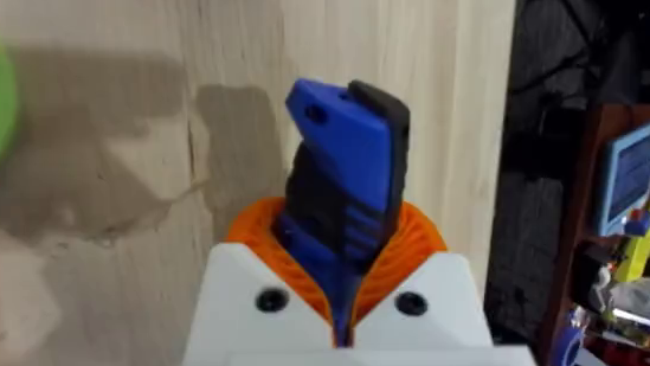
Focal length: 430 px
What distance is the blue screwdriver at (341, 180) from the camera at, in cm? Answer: It's about 15.8 centimetres away.
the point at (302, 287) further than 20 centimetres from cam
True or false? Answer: false
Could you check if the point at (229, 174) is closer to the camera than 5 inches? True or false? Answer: false
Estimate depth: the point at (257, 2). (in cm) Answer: The depth is 23.4 centimetres.
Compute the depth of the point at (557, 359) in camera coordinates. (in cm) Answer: I'd say 107.3 centimetres.
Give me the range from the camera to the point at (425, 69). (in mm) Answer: Close to 333 millimetres.
